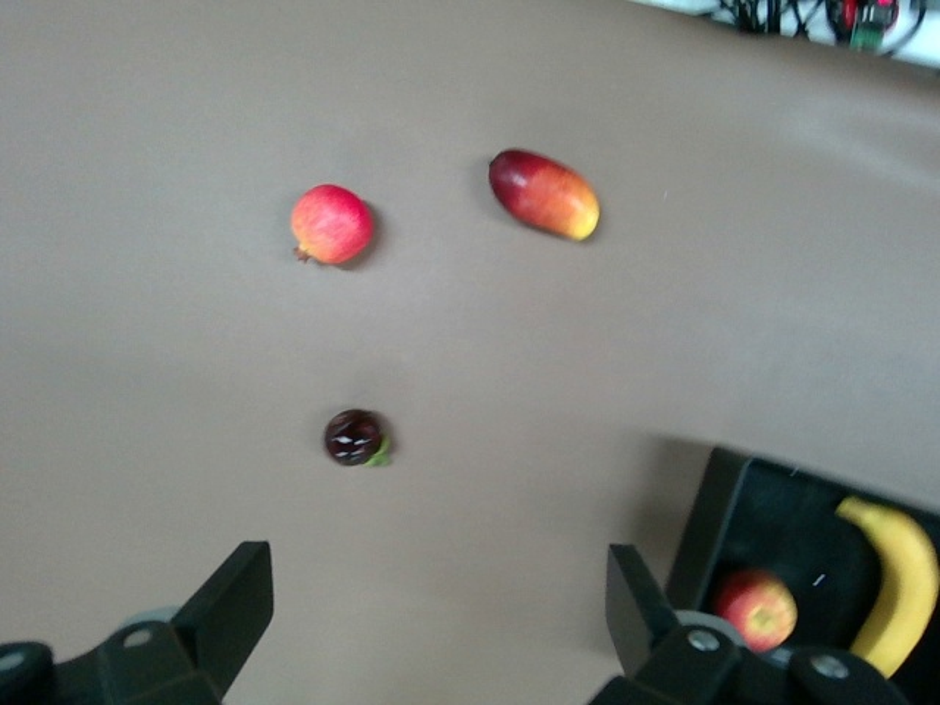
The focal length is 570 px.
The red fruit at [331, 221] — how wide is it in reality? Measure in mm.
79 millimetres, roughly.
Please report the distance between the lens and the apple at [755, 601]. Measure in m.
Close to 0.549 metres.
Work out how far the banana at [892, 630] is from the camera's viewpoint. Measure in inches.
22.8 inches or so.
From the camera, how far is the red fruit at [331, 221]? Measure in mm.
552 millimetres or so.
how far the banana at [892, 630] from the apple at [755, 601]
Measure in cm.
About 16.3 centimetres, straight-line.
